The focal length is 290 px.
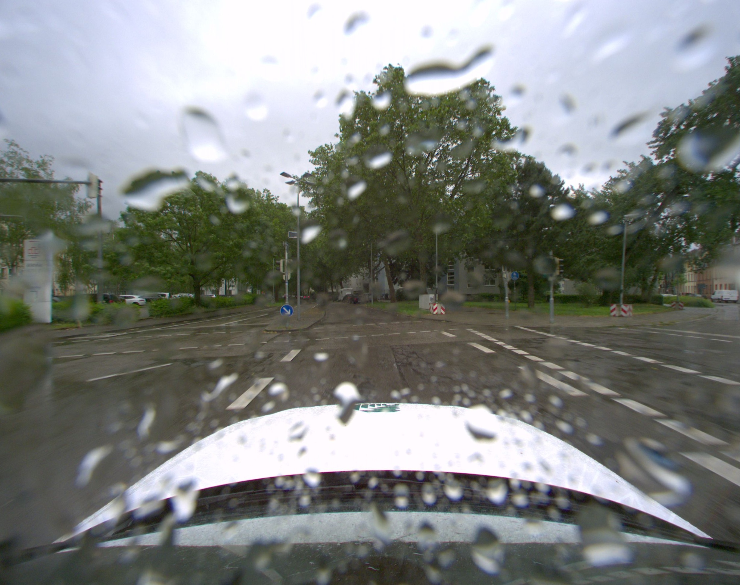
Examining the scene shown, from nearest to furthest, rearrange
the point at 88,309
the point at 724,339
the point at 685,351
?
the point at 685,351
the point at 724,339
the point at 88,309

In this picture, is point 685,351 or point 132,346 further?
point 132,346

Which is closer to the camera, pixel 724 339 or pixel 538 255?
pixel 724 339

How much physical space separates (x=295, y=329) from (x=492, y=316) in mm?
11123

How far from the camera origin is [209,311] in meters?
28.8

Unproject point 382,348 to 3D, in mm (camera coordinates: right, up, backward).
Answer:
(371, -1529, -8149)

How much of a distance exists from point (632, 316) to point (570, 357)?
15096 millimetres

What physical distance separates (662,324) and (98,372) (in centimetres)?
2084

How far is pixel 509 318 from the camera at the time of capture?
51.7 ft

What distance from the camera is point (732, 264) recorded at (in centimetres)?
5863

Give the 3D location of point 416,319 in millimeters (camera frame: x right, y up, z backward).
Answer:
(2706, -1543, -16751)

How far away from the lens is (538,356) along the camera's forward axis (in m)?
6.57

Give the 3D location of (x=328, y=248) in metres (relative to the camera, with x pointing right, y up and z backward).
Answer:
(-6.19, 6.40, -43.60)

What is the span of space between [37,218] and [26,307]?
1273cm

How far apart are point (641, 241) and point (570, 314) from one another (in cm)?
2101

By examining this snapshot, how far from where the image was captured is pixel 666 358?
631 cm

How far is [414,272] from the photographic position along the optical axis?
51.1m

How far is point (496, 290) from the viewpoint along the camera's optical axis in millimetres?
51182

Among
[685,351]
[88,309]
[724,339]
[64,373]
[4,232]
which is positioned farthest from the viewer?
[4,232]

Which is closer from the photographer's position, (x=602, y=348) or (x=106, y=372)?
(x=106, y=372)

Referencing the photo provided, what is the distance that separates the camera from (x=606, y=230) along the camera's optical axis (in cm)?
3125

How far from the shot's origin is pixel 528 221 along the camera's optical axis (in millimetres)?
19716

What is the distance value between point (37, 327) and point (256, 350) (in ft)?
33.6
